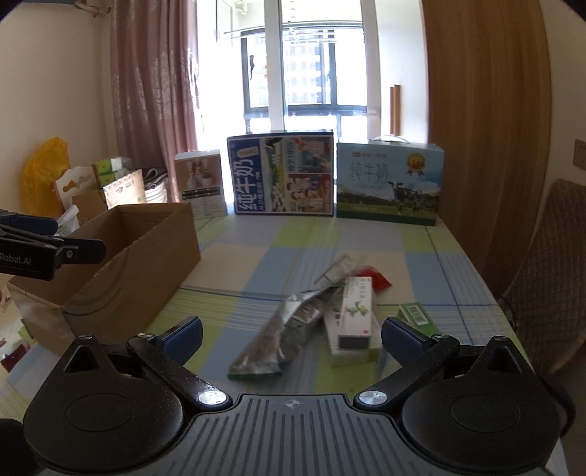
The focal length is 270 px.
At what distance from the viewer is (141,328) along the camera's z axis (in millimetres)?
363

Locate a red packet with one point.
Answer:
(377, 278)

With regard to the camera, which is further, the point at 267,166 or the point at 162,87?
the point at 162,87

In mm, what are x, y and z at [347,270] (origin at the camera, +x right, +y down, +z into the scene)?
(80, 25, 399)

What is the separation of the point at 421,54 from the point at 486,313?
71.9 cm

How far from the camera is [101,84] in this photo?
146.6 centimetres

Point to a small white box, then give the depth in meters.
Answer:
[200,186], 0.707 meters

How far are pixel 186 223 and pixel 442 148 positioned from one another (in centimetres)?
71.1

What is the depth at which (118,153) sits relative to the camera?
1.730m

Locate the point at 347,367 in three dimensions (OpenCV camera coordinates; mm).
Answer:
(68, 141, 313)

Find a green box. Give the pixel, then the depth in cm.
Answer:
(416, 315), 30.9 cm

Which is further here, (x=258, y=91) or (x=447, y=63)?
(x=258, y=91)

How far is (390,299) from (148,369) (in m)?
0.410

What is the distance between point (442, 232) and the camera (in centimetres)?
61.8

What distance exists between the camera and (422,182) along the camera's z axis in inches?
23.78

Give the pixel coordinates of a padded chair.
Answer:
(549,278)

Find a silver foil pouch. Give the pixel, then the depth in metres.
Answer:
(286, 330), 0.310 metres

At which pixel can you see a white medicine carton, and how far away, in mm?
(353, 311), 331 mm

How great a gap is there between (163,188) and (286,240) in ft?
4.322

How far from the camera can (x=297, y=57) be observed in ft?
8.532

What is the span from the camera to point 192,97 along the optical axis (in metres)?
1.413

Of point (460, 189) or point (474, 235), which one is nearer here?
point (460, 189)

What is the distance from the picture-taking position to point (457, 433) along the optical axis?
3.9cm
